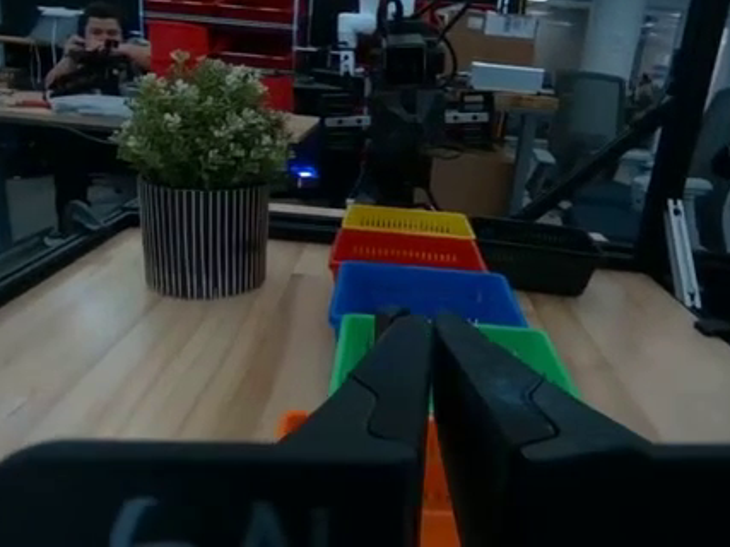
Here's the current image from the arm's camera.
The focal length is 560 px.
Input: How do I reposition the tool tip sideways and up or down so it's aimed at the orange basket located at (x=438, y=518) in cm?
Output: 1.9 centimeters to the right; 20.4 centimeters down
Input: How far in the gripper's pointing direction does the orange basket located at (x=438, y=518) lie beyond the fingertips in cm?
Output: 15.1 centimeters
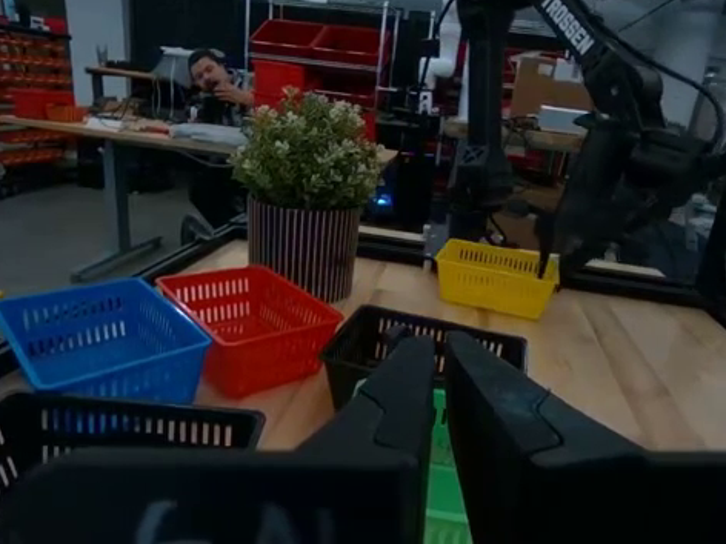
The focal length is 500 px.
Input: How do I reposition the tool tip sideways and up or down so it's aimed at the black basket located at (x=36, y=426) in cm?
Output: 22.8 centimeters to the left; 13.1 centimeters down
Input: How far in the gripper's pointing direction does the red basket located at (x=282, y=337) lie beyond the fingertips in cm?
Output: 28.1 centimeters
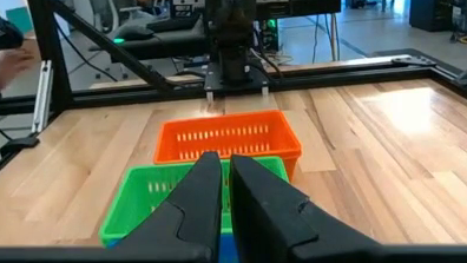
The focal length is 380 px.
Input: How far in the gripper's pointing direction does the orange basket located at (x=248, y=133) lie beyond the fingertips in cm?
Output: 35.4 centimeters
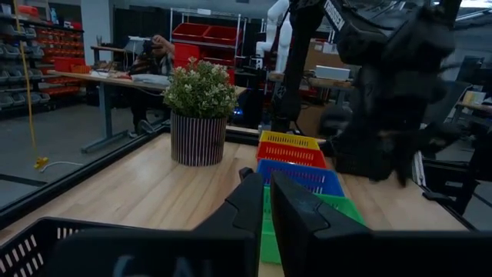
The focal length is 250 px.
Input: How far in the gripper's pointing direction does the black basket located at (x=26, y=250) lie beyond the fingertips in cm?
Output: 11.6 centimeters
